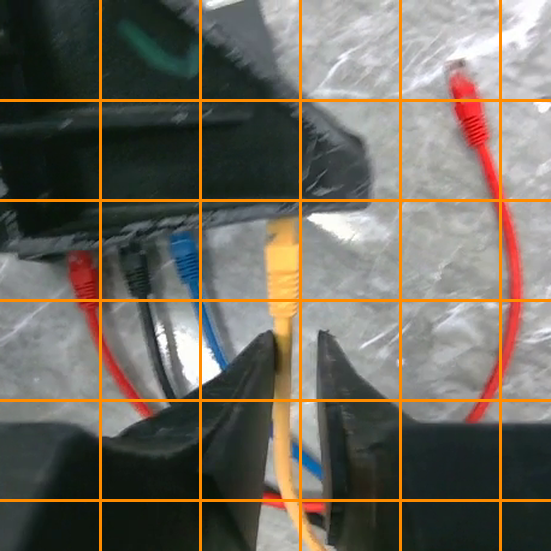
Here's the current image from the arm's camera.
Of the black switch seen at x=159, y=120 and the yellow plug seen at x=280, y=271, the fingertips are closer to the yellow plug.
